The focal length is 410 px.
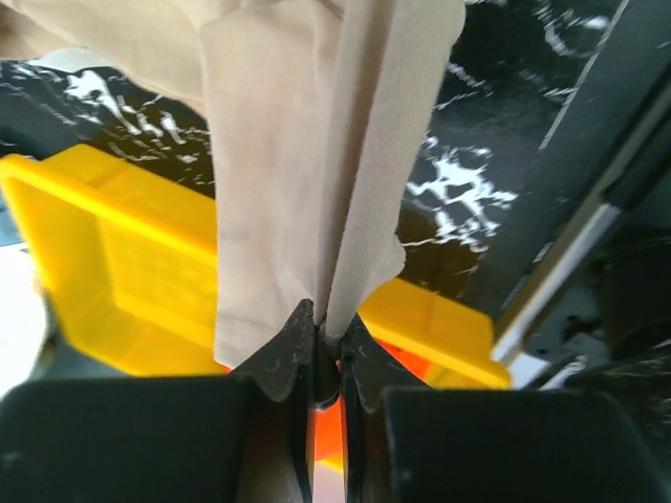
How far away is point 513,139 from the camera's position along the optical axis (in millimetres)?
214

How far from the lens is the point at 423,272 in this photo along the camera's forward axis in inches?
11.52

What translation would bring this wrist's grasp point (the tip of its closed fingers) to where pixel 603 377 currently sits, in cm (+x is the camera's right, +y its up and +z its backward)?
(10.3, -2.7, -0.4)

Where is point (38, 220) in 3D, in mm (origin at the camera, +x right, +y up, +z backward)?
(-231, 27, -312)

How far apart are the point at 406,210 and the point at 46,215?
276 mm

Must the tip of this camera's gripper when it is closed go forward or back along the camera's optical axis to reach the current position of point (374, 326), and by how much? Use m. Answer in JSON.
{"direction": "forward", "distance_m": 0.101}

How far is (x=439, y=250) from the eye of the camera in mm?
276

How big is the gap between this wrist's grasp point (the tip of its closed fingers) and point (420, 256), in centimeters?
14.9

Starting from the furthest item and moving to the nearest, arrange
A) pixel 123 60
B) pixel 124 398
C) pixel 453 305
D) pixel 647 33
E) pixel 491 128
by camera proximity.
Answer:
pixel 453 305, pixel 123 60, pixel 491 128, pixel 647 33, pixel 124 398

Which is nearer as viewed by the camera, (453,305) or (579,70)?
(579,70)

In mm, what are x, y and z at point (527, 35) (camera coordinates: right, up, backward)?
(86, 99, -182)

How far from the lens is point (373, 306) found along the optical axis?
269 mm

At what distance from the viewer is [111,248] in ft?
1.298

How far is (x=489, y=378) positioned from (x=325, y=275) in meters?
0.177

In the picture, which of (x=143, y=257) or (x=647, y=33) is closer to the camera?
(x=647, y=33)

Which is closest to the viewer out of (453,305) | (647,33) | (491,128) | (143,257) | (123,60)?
(647,33)

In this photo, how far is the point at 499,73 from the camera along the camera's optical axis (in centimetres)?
19.6

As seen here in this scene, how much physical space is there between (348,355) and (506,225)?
0.188m

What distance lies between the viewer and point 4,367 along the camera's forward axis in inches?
13.57

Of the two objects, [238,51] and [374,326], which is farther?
[374,326]

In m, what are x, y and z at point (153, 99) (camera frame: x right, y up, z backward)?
(-0.122, 0.104, -0.270)

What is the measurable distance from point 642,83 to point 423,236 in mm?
137

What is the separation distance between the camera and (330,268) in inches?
4.56

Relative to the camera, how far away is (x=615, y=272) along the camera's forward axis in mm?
207

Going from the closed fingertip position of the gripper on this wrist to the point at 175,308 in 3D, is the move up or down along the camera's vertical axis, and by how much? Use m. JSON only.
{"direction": "down", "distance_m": 0.037}

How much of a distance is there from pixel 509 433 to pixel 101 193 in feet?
0.970

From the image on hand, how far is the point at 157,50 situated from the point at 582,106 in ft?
0.750
